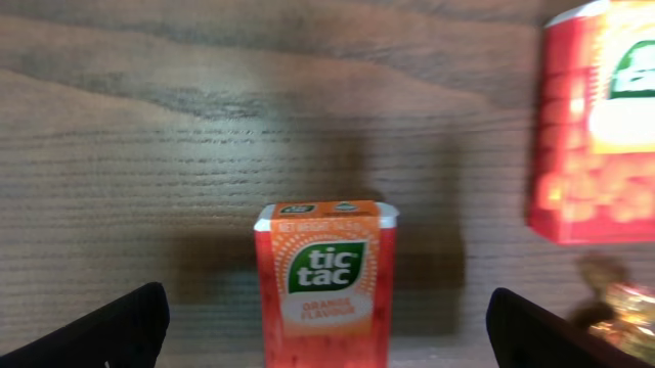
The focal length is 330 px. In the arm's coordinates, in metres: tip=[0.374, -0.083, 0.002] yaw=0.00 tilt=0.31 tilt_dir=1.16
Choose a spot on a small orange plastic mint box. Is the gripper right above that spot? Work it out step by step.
Small orange plastic mint box: at (328, 278)
Going straight down, the gripper lands at: (321, 307)
Error right in the picture: about 0.002 m
Error up in the picture: about 0.012 m
Picture right, in the arm's axes = (cos(yaw), sin(yaw)) = (cos(0.00), sin(0.00)) = (1.000, 0.000)
Picture up, in the arm's axes = (-sin(yaw), cos(yaw)) = (0.000, 1.000)
Move = error right * picture right + error up * picture up = 0.002 * (1.000, 0.000) + 0.012 * (0.000, 1.000) = (0.002, 0.012) m
New position = tip + move = (0.374, -0.083) + (0.002, 0.012) = (0.376, -0.071) m
Distance to move = sqrt(0.002^2 + 0.012^2) = 0.012 m
Lined up (within 0.02 m)? 0.012 < 0.02, so yes
